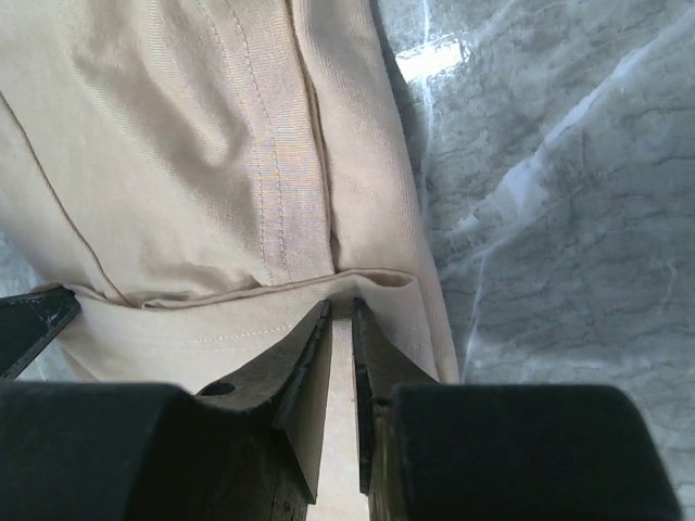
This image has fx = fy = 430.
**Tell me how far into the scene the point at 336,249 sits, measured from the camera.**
The point at 336,249 has a depth from the camera of 5.6 inches.

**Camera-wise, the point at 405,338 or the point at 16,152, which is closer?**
The point at 405,338 and the point at 16,152 differ in depth, and the closer of them is the point at 405,338.

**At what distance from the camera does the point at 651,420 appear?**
Seen from the camera, the point at 651,420 lies at a depth of 5.1 inches.

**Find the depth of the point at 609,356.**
The distance from the camera to the point at 609,356 is 4.9 inches.

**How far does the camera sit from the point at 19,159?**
From the lens, the point at 19,159 is about 7.5 inches away.

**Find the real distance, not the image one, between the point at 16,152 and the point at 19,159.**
The segment joining the point at 16,152 and the point at 19,159 has a length of 0.1 inches.

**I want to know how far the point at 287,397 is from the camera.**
The point at 287,397 has a depth from the camera of 2.9 inches.

